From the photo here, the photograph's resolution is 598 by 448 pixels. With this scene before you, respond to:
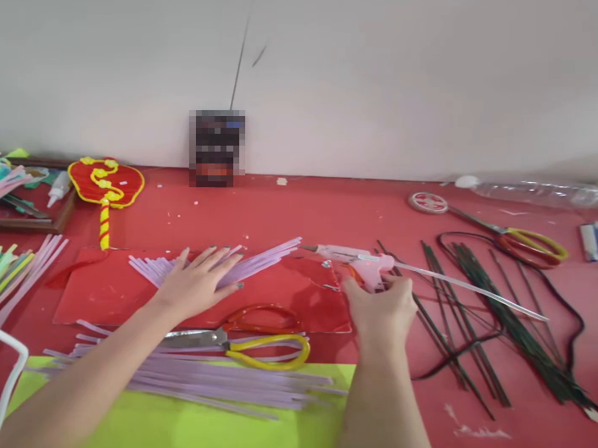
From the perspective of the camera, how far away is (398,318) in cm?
34.3

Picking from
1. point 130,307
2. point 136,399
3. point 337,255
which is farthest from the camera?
point 337,255

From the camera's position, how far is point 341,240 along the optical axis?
1.734 ft

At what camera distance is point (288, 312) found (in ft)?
1.208

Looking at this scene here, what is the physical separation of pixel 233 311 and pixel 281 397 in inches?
5.26

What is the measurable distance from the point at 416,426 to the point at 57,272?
47.7cm

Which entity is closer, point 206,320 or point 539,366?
point 206,320

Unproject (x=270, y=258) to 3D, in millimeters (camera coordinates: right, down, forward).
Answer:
(-42, 70, 423)

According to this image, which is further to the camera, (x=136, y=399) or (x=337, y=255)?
(x=337, y=255)

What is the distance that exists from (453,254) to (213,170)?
475 mm

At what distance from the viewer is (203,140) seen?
0.452 meters

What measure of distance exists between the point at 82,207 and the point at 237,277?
32.3 cm

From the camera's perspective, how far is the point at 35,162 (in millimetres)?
408

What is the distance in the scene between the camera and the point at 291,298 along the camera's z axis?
390 mm

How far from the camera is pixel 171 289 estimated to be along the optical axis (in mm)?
292

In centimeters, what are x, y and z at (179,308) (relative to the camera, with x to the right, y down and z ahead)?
(-13.3, 13.1, 27.8)

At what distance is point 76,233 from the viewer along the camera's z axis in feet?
1.129

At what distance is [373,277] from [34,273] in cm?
47.9

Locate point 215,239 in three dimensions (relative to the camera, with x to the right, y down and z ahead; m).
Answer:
(-0.134, 0.032, 0.429)

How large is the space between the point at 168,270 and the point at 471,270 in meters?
0.507

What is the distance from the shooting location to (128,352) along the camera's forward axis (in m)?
0.221

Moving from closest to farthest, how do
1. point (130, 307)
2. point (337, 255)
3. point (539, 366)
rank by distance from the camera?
point (130, 307), point (337, 255), point (539, 366)

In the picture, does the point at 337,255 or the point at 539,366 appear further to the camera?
the point at 539,366
